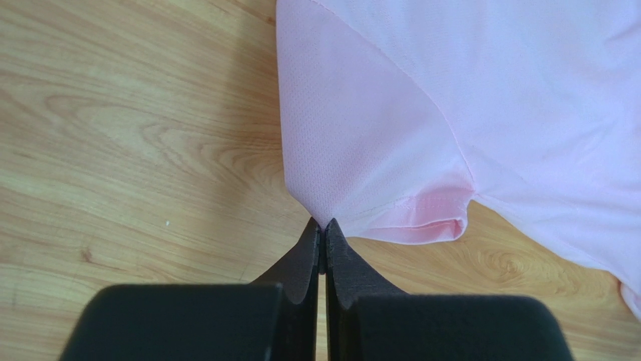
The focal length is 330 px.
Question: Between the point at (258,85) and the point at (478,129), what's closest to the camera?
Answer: The point at (258,85)

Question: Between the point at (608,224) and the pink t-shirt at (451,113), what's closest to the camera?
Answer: The pink t-shirt at (451,113)

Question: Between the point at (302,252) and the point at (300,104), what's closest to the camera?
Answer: The point at (302,252)

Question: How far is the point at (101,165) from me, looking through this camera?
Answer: 17.4 centimetres

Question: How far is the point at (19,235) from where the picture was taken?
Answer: 17.0 centimetres

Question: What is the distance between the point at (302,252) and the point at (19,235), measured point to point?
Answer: 17.0 centimetres

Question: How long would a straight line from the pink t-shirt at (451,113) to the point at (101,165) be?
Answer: 22.2 centimetres

